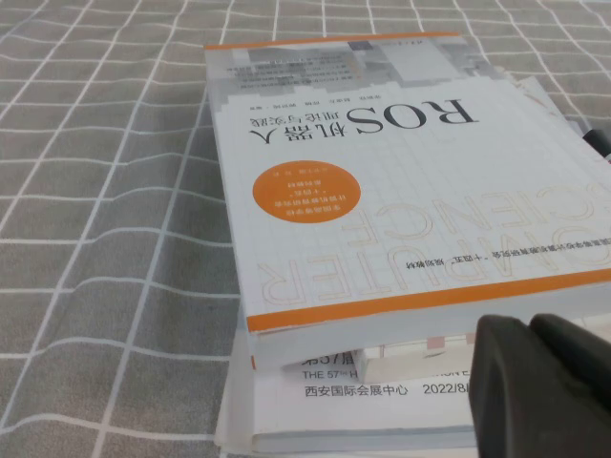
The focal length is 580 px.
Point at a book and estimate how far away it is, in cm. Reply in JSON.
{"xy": [382, 211], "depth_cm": 26.7}
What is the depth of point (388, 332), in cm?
22.7
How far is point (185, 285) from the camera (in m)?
0.297
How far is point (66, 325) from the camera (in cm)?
27.4
